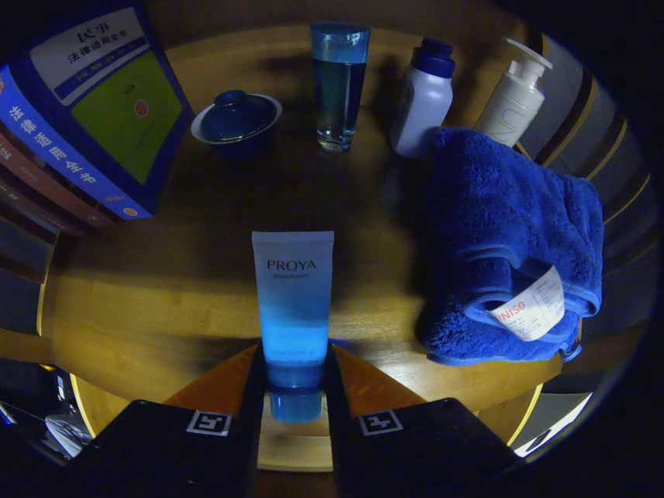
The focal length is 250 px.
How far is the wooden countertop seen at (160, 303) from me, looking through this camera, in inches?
6in.
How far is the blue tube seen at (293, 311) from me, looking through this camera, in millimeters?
104mm.
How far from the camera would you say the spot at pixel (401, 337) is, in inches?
6in.
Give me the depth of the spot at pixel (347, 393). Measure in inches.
3in.
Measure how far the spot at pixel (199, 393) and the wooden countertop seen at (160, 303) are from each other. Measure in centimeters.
10cm.
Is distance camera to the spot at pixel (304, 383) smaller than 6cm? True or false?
False.
